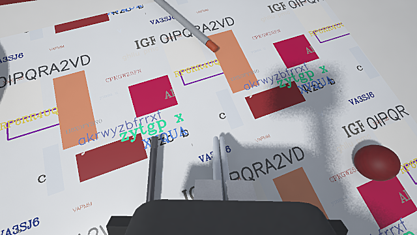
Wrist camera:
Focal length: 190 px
The depth of the ball at (377,162) is 6 in.
From where the picture was taken, the screwdriver at (151,169) is about 6 in away.
The camera sees the spot at pixel (159,55) at a depth of 8 in.
The pen at (188,25) has a depth from the camera of 8 in.
